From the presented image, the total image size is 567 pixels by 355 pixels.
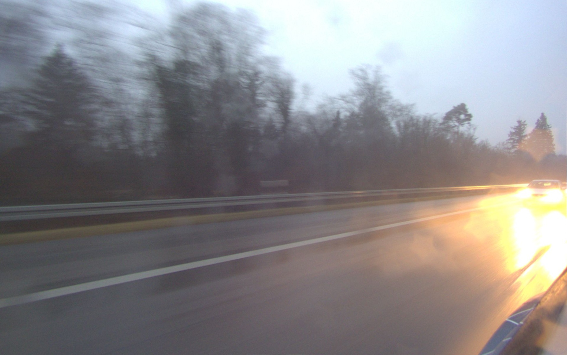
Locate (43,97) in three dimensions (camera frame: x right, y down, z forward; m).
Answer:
(-10.60, -3.28, 13.15)

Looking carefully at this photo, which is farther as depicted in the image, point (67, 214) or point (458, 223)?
point (458, 223)

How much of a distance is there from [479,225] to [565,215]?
618 cm

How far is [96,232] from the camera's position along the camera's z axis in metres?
7.58

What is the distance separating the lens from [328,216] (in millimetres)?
10966

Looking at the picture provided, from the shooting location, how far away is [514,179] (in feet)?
176

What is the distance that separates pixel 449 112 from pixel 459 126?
483 cm

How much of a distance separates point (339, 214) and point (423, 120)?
2022 inches

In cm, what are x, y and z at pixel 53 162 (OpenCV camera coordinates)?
(-1043, -52, 1351)

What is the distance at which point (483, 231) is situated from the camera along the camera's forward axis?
8110 mm

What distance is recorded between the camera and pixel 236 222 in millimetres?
9494

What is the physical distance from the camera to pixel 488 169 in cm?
7154

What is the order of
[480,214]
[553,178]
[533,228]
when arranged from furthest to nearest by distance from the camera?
[553,178]
[480,214]
[533,228]

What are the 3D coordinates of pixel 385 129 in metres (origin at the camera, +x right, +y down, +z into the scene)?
(14.56, -5.88, 40.44)

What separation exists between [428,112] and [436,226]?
5423cm

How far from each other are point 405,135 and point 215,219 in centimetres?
6246

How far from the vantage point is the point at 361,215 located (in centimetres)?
1119

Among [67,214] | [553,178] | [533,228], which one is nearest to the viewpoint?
[67,214]

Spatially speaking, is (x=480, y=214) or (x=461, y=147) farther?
(x=461, y=147)

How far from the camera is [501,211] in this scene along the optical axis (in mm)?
12429

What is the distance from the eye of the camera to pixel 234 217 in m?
10.3

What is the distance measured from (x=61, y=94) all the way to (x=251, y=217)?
1052 centimetres
